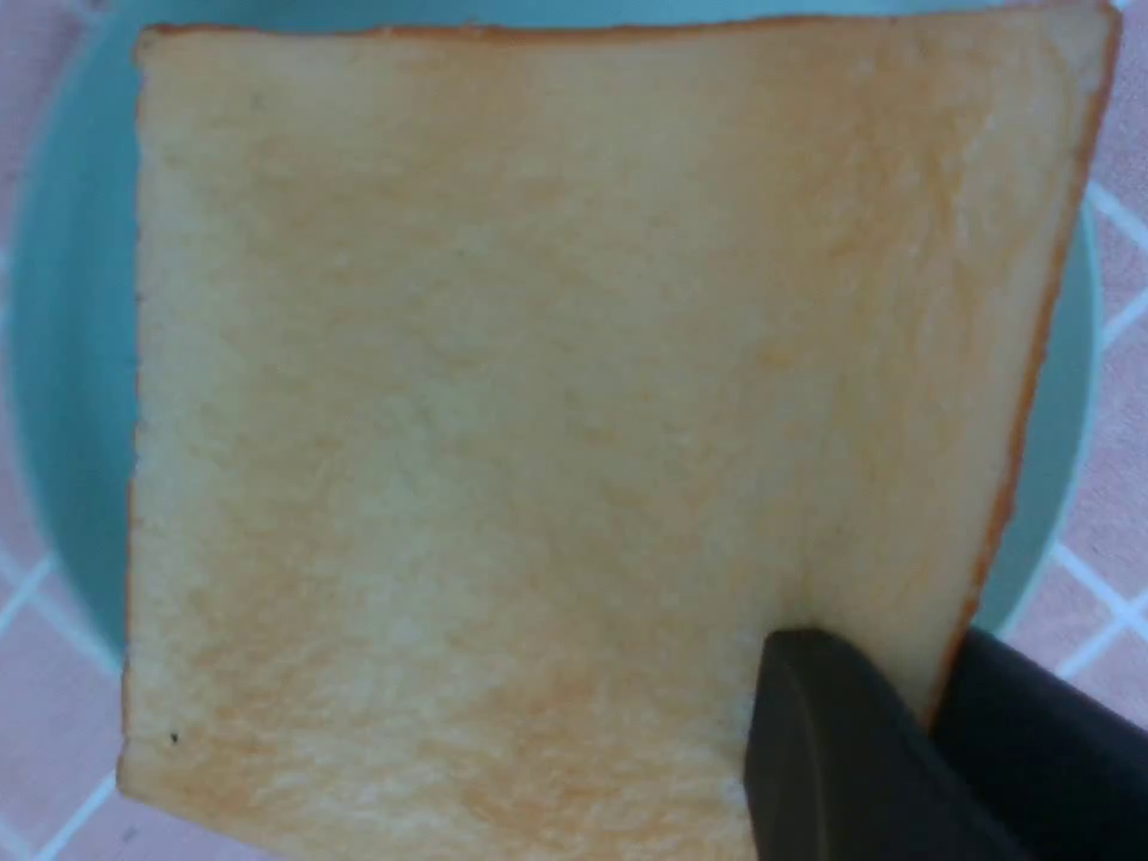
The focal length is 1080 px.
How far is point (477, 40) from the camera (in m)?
0.127
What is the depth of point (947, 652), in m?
0.108
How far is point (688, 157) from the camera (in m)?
0.120
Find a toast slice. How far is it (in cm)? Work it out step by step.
Location: (520, 419)
Endpoints: (136, 430), (1023, 430)
Apparent size = 1023 - 136 = 887 px
Real size ≈ 10.4 cm
Depth = focal length * real size / apparent size = 1080 * 10.4 / 887 = 12.7 cm
